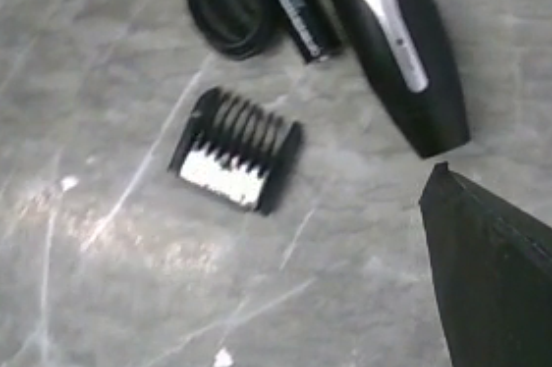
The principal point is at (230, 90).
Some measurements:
**Question:** Assuming the axes x right, y up, z backward, what is the location of the loose comb attachment in cm relative to the camera?
**Answer:** [0.3, -2.6, -33.6]

